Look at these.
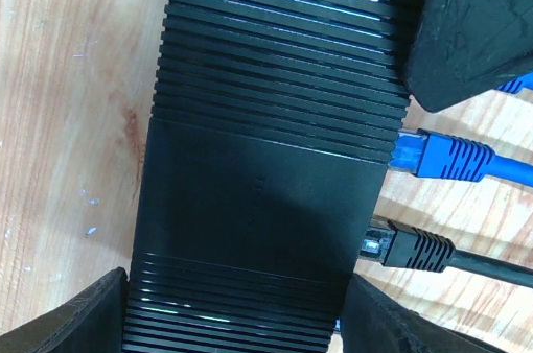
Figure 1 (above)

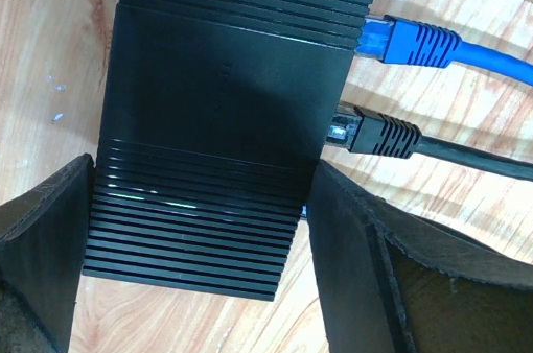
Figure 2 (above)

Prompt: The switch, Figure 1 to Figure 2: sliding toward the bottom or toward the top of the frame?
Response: toward the top

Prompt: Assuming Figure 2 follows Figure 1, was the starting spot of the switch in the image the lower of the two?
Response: yes

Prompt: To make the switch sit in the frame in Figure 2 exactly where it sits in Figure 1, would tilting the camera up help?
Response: yes

